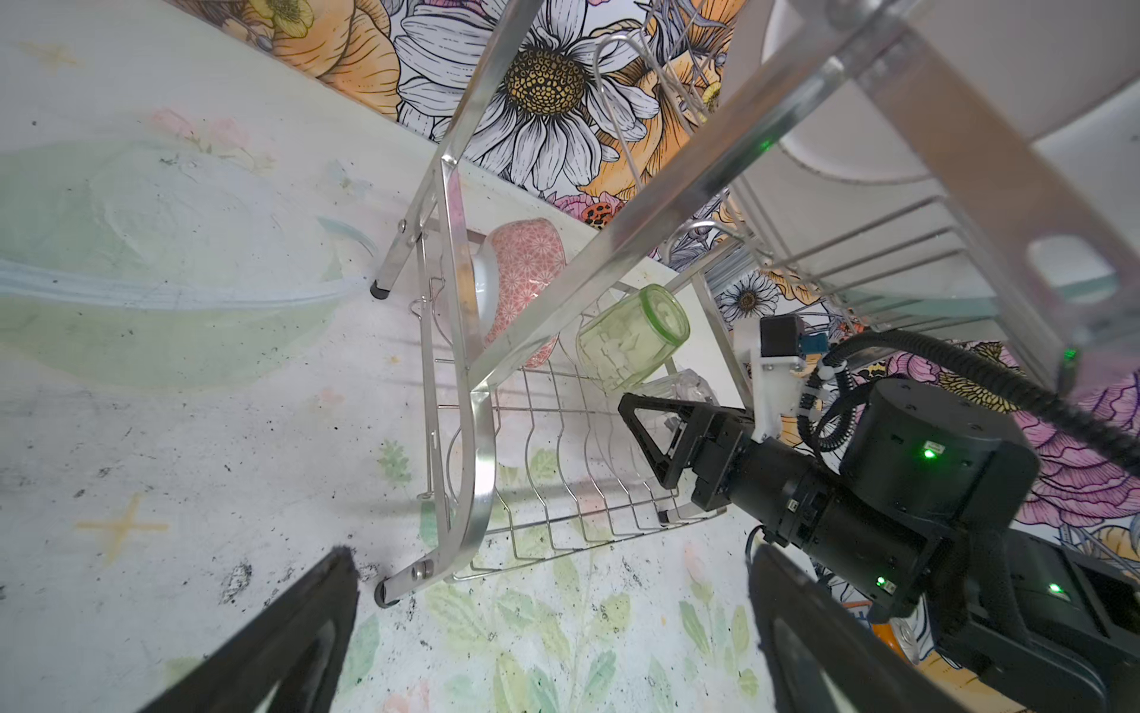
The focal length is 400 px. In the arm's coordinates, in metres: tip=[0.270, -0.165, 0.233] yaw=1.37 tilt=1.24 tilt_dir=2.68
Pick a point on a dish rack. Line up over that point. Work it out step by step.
Dish rack: at (857, 40)
Going straight down, the gripper lands at: (315, 649)
Gap right in the picture ~ 0.006 m
Gap up in the picture ~ 0.082 m
Picture right, in the arm's axes = (cos(yaw), sin(yaw)) = (cos(1.37), sin(1.37)) = (0.199, 0.980)
Picture up, in the arm's axes = (-sin(yaw), cos(yaw)) = (-0.980, 0.199)
Move = gap right * picture right + gap up * picture up = 0.006 * (0.199, 0.980) + 0.082 * (-0.980, 0.199) = (-0.079, 0.022) m
Goal = tip + move = (0.270, -0.165) + (-0.079, 0.022) = (0.191, -0.143) m
Length of the move = sqrt((-0.079)**2 + 0.022**2) = 0.082 m
Already lined up (within 0.02 m)? 0.082 >= 0.02, so no
